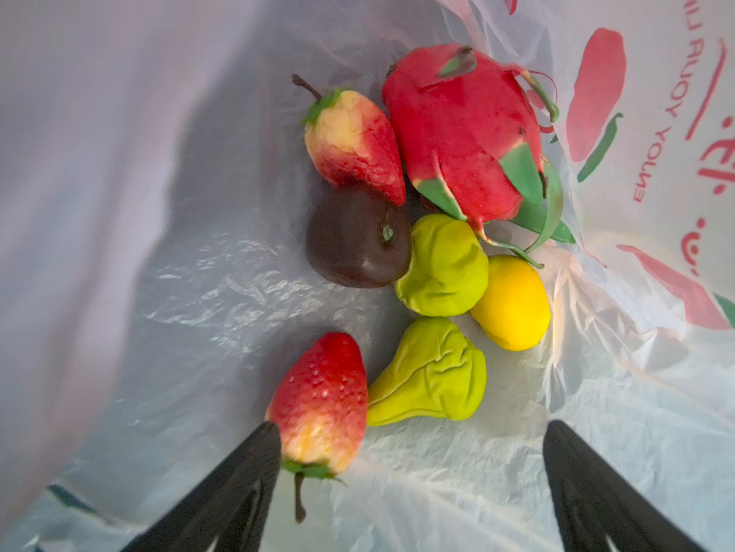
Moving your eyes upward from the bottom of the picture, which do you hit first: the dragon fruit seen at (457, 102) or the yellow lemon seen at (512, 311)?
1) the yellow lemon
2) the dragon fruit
1
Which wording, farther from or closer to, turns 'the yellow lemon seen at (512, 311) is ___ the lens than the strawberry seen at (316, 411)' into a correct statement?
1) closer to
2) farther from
2
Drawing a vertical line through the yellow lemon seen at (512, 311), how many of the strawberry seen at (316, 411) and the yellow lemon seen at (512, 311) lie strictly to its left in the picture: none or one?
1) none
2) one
2
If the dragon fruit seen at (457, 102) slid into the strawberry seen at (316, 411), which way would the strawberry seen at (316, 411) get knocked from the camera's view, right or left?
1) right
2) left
2
